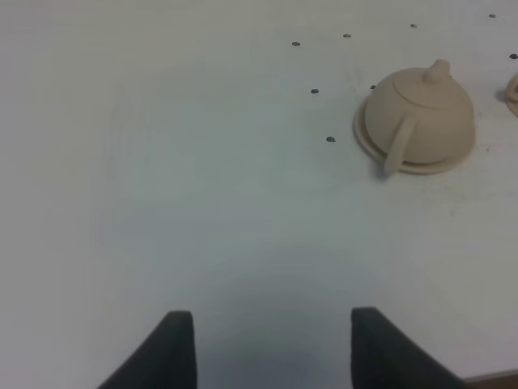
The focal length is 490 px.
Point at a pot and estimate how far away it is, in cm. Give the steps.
Location: (422, 118)
Edge pixels: (357, 138), (472, 107)
Size in pixels = √((472 - 357)² + (138 - 107)²) = 119 px
Real size ≈ 8.8 cm
Distance from the camera = focal length × real size / size in pixels = 490 × 8.8 / 119 = 36.2 cm
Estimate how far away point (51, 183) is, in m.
0.38
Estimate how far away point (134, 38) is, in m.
0.50
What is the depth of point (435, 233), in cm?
35.0
